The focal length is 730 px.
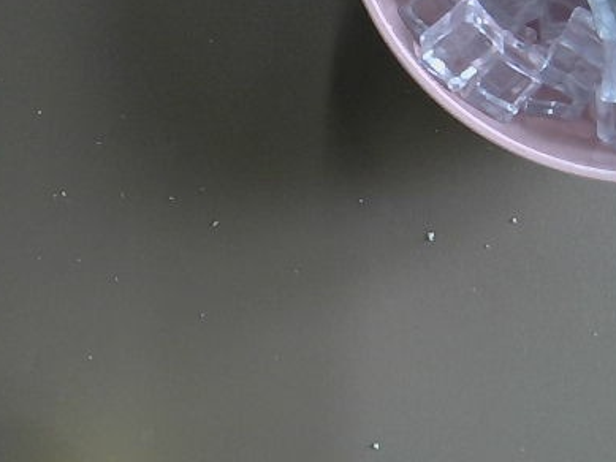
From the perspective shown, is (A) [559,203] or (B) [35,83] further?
(B) [35,83]

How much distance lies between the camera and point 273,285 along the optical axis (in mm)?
344

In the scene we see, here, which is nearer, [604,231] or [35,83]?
[604,231]

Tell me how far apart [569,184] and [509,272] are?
4.8cm

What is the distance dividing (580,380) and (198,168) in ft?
0.658

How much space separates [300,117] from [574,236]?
0.135 meters

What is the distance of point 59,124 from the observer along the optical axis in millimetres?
350

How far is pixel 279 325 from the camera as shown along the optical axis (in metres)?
0.346

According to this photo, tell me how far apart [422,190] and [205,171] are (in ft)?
0.332

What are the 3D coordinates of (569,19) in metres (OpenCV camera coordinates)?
(0.094, -0.076, 0.258)

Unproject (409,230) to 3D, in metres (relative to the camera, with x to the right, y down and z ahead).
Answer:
(0.047, 0.000, 0.334)

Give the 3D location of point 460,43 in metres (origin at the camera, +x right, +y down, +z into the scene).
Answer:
(0.053, -0.066, 0.253)

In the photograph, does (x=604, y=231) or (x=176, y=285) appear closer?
(x=604, y=231)

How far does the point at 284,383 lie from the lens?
1.142 ft

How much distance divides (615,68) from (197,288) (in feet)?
0.675

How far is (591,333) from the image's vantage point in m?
0.328

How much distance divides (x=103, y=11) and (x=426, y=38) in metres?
0.164

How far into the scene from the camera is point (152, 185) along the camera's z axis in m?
0.347

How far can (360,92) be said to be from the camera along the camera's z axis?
1.086 feet

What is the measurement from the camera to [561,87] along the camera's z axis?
27.3 cm

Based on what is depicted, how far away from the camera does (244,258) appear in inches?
13.58
